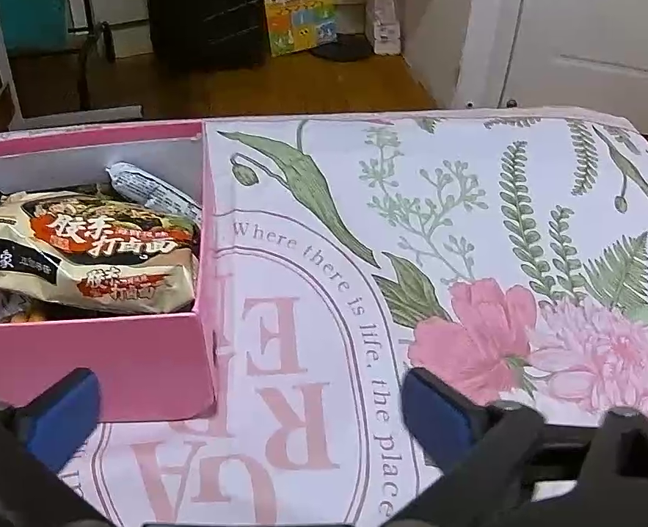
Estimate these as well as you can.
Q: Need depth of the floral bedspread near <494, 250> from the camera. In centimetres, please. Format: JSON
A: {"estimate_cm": 48.4}
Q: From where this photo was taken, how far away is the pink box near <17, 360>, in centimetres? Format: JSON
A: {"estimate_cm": 28.3}
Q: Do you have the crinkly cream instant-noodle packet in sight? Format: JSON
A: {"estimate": true}
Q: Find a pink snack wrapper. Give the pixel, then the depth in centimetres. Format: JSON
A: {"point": null, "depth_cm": null}
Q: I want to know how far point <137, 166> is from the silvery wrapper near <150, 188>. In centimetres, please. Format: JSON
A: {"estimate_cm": 2.1}
